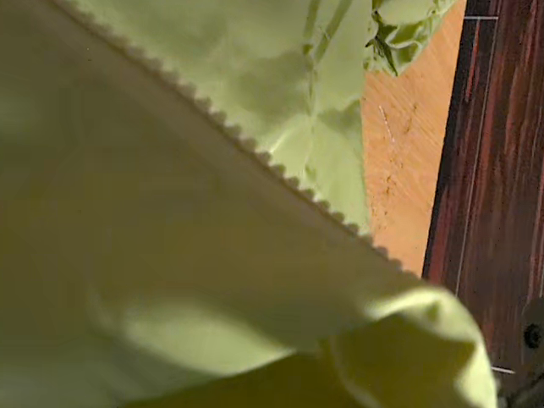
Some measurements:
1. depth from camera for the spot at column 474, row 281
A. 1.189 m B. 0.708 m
B.
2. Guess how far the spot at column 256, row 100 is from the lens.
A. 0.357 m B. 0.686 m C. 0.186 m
A.
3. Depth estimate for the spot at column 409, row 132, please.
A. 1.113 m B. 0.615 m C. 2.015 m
B.
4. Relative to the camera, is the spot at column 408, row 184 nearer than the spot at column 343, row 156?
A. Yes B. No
B.
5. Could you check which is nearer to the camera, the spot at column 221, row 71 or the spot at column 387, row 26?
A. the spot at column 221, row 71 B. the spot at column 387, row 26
A.
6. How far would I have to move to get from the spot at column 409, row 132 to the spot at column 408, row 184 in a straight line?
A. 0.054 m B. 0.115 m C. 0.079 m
A.
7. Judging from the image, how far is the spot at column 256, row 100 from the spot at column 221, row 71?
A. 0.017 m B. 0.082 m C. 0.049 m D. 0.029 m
D.
